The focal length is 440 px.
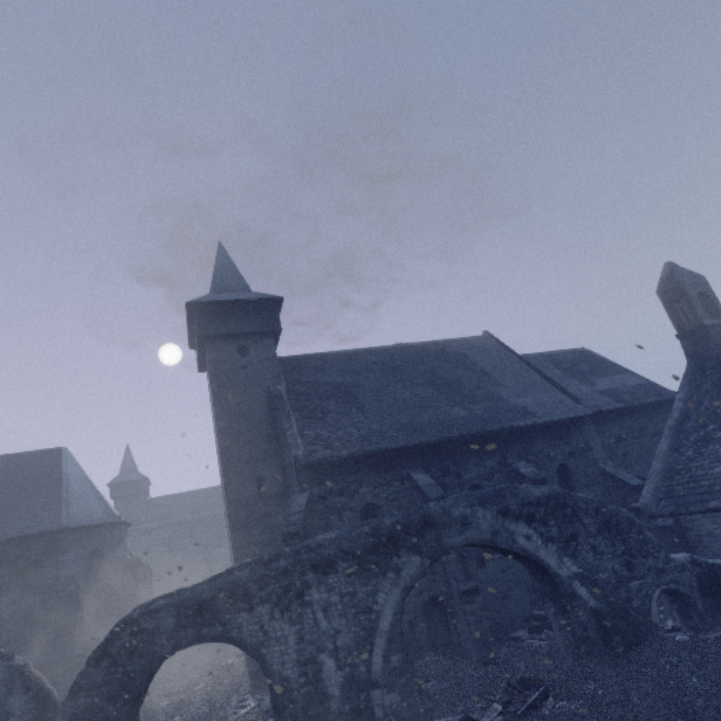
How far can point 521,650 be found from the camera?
1284cm

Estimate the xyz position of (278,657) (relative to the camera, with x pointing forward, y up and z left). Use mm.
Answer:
(9488, -6739, 1856)

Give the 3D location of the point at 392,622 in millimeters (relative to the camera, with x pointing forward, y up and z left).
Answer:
(10376, -6377, -763)

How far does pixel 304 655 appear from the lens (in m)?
9.62

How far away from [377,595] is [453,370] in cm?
1326

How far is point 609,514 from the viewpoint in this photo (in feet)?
41.8

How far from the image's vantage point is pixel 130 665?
880 cm

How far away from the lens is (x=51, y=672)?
16.5 meters

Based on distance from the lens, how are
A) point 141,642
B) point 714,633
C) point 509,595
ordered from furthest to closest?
point 509,595 → point 714,633 → point 141,642

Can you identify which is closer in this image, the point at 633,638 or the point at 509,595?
the point at 633,638

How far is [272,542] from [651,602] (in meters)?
11.9

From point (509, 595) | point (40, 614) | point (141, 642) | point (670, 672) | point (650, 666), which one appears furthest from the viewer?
point (40, 614)

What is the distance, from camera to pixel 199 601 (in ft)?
31.4

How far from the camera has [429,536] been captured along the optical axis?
37.4 feet

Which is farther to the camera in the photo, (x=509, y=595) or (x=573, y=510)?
(x=509, y=595)

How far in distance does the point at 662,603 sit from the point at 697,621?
3.00m

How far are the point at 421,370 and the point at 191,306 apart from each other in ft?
36.7

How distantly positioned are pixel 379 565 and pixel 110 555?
54.0 feet

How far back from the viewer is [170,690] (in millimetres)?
16594

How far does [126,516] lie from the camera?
46.9 m

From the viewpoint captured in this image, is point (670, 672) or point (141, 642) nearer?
point (141, 642)

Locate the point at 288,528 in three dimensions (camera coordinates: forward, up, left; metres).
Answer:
(13.65, -5.41, 2.32)

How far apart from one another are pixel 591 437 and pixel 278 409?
534 inches
